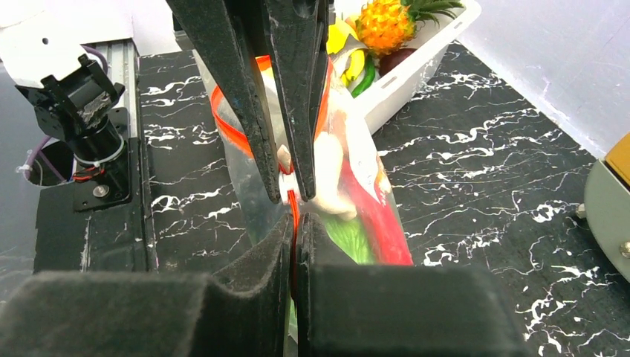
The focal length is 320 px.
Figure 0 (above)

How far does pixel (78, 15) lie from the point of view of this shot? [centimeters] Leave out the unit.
60.0
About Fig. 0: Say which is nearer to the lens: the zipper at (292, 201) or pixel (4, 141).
zipper at (292, 201)
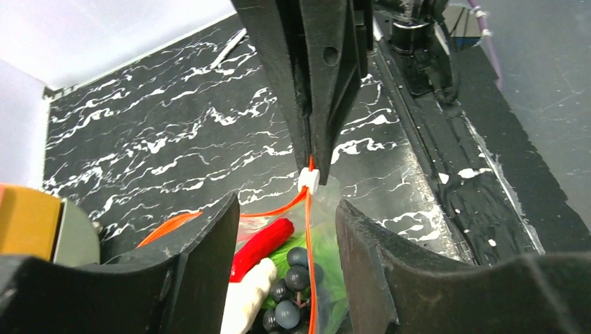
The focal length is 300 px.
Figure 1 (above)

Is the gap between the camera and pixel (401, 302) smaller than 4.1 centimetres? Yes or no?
no
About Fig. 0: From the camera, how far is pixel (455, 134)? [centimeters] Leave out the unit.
55.4
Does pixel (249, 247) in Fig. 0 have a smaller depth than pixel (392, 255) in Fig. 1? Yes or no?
no
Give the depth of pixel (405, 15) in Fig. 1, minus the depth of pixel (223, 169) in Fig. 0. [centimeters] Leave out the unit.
-10.3
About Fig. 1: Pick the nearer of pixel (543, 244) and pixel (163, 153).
pixel (543, 244)
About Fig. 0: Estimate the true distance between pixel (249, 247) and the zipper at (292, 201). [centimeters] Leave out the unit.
27.7
